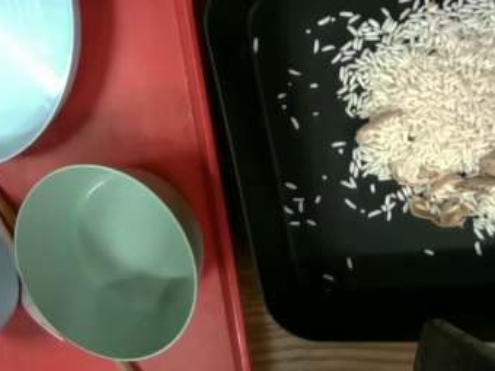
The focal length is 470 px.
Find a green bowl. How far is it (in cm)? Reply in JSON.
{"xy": [108, 229], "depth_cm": 31.3}
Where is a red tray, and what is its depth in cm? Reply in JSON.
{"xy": [133, 118], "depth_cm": 29.2}
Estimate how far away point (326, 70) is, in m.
0.24
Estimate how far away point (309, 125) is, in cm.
25.2
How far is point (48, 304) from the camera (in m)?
0.29
